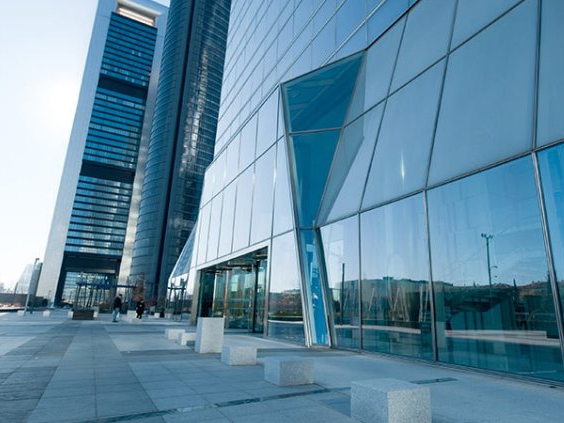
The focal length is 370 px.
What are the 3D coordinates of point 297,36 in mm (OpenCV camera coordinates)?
(832, -9189, 19522)

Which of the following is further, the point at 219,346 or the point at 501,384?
the point at 219,346

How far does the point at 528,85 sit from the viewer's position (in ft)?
24.0

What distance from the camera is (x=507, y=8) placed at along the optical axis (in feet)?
28.2

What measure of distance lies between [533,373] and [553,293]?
1.51m

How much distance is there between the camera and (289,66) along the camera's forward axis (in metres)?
19.5

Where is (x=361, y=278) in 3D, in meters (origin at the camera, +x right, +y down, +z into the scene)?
(2.44, 2.05, 11.24)

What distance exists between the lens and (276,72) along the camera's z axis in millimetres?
21061

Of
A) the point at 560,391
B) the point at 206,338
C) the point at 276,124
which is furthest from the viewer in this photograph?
the point at 276,124

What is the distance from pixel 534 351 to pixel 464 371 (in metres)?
1.61

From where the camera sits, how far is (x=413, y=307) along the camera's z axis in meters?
9.09

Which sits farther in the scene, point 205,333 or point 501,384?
point 205,333

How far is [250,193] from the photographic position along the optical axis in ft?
63.6

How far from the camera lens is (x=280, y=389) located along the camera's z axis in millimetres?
6194

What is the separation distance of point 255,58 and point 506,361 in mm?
23668

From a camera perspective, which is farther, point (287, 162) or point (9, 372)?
point (287, 162)

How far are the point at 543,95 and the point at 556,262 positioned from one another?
325cm

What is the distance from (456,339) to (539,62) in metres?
6.08

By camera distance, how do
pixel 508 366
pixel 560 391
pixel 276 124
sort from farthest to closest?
pixel 276 124 > pixel 508 366 > pixel 560 391

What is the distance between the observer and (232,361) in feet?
28.8

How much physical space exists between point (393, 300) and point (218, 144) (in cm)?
2245

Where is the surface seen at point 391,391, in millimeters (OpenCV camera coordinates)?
(1191, 1956, 3966)

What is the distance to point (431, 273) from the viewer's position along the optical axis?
867 centimetres
